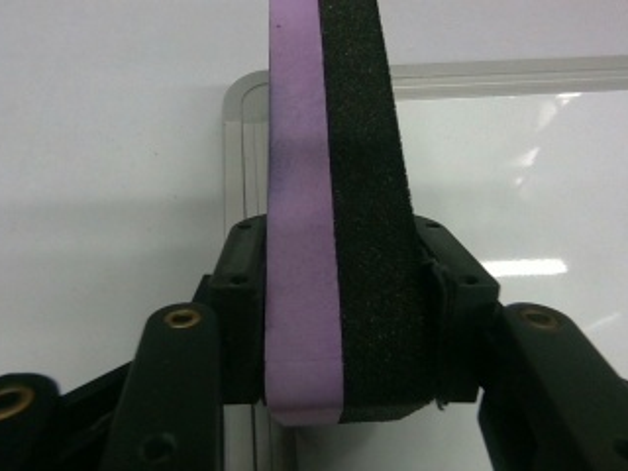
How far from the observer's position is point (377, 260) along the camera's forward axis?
0.085 metres

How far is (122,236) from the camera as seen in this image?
14.3 centimetres

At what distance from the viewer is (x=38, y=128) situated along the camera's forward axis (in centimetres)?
16.2

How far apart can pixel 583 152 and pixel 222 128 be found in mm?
134

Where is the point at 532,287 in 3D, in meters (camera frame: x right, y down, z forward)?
(0.067, 0.016, 0.133)

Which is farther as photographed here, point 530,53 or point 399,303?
point 530,53

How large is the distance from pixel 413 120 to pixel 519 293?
0.071 m

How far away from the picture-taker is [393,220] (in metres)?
0.088

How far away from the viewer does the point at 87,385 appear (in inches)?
2.58

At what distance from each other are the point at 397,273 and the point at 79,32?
189 mm

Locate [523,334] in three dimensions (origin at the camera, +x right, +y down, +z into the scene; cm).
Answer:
(3.3, 1.6, 6.8)

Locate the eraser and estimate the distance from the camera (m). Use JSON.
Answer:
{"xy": [340, 197], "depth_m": 0.089}

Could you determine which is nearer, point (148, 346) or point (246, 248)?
point (148, 346)

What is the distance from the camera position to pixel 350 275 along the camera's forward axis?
3.27 inches

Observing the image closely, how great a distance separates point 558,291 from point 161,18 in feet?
0.645

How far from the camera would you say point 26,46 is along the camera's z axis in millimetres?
183

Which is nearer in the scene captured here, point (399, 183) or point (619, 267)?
point (399, 183)

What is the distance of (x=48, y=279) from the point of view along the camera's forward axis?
5.31 inches
